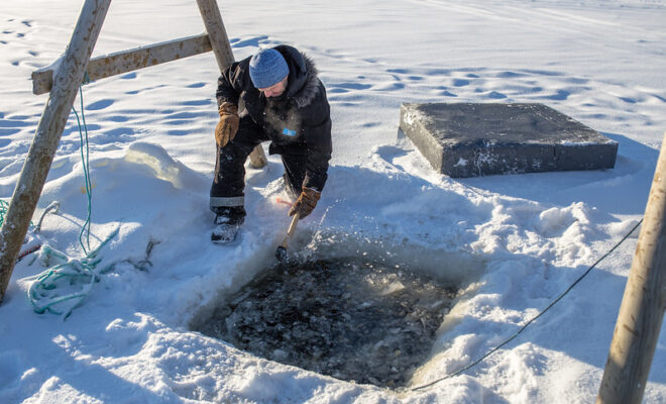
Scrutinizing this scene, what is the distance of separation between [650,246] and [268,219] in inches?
80.6

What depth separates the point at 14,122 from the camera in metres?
4.50

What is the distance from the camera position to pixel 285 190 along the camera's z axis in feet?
10.3

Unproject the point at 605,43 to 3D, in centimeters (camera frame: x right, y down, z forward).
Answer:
(361, -209, 710)

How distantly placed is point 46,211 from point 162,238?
569 millimetres

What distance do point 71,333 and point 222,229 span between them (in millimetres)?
906

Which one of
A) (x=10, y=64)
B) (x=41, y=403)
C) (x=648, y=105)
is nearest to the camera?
(x=41, y=403)

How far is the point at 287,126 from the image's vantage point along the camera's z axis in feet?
9.07

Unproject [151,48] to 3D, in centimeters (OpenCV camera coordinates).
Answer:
(-97, -82, 287)

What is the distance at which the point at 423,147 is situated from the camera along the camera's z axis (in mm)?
3662

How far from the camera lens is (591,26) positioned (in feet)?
26.8

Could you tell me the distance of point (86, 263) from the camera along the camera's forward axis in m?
2.34

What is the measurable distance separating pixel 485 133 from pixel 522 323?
5.52 feet

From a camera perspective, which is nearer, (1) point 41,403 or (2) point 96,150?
(1) point 41,403

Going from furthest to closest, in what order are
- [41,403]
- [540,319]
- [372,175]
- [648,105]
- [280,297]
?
1. [648,105]
2. [372,175]
3. [280,297]
4. [540,319]
5. [41,403]

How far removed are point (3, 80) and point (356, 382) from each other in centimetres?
557

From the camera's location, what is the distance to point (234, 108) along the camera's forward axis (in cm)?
287

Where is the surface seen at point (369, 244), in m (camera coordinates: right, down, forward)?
(0.19, 0.23, 2.82)

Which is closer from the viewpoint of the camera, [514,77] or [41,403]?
[41,403]

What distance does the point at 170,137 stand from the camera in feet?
13.7

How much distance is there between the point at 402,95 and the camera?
5148mm

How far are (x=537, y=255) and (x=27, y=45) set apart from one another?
7.19 meters

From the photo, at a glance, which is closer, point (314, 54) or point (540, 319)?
point (540, 319)
